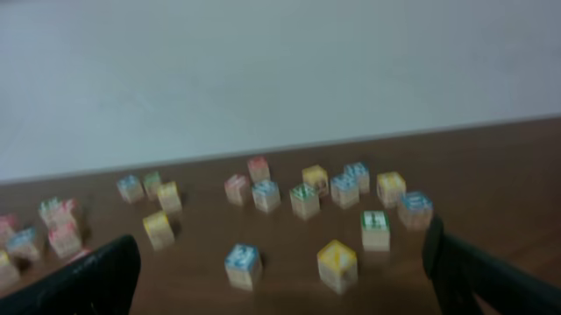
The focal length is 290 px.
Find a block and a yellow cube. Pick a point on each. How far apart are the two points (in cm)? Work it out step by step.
Block: pixel (337, 267), depth: about 28.6 cm
Yellow cube: pixel (314, 174), depth: about 44.6 cm
Difference across the image: about 8.4 cm
Depth difference = 44.6 - 28.6 = 16.0 cm
Total distance = sqrt(difference across the image^2 + depth difference^2) = sqrt(8.4^2 + 16.0^2) = 18.1 cm
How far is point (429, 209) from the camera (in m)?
0.348
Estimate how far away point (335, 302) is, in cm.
28.6
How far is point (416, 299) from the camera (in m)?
0.276
